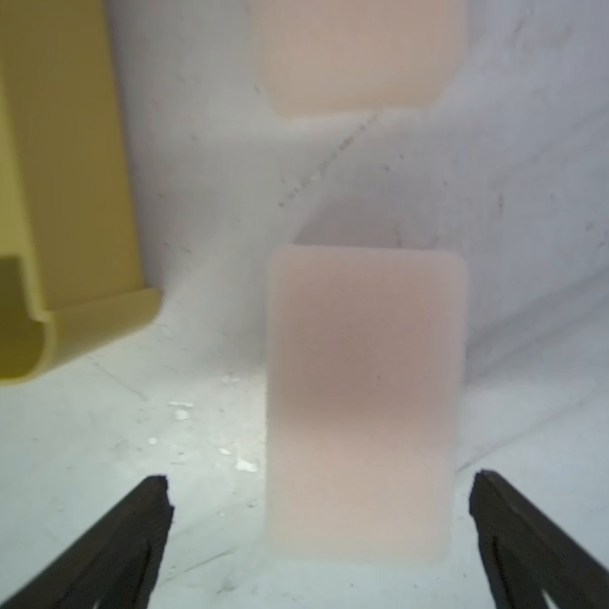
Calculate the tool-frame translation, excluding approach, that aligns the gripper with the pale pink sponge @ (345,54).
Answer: 10 millimeters to the right, then 108 millimeters up
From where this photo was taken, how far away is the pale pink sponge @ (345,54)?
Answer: approximately 138 millimeters
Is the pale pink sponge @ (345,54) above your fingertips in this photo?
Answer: yes
